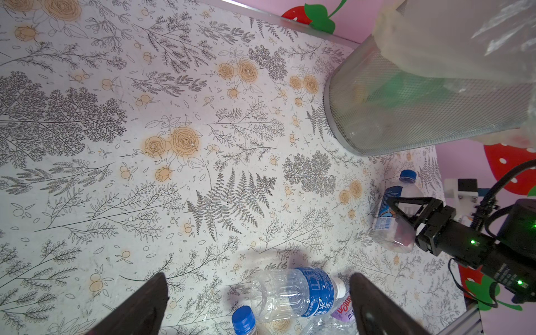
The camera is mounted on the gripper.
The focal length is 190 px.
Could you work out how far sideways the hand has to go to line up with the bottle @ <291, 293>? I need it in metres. right 0.04 m
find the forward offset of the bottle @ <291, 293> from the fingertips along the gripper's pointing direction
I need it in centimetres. 10 cm
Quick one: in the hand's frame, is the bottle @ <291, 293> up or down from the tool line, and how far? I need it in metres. down 0.17 m
